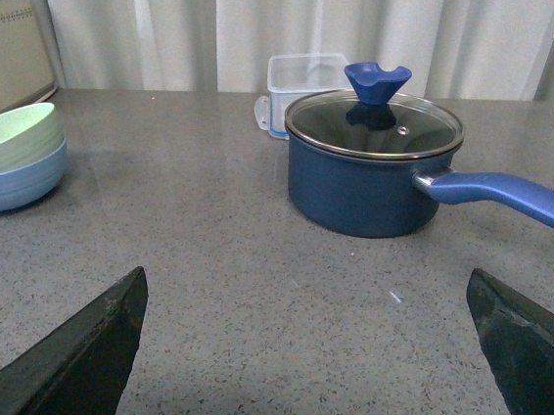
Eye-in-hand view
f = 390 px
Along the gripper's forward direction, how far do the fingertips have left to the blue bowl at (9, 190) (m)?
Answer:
Approximately 0.241 m.
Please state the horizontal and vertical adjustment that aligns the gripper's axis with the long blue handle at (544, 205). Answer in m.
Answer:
Shift 0.166 m right and 0.059 m down.
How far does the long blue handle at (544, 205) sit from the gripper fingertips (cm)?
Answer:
21.9 cm away.
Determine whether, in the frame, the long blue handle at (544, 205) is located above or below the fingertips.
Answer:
The long blue handle at (544, 205) appears above the fingertips in the frame.
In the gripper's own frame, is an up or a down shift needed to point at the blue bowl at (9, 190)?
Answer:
Move the gripper down.
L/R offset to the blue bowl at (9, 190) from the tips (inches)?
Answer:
10.0 in left.
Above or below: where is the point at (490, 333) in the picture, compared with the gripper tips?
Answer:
The point at (490, 333) appears below the gripper tips in the picture.
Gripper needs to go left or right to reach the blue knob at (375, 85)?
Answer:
The answer is right.
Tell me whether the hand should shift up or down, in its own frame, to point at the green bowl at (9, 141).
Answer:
Move the gripper down.
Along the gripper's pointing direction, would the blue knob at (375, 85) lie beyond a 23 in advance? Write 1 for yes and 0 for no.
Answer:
0
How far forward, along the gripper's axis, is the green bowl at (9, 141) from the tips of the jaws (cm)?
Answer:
Approximately 24.5 cm.
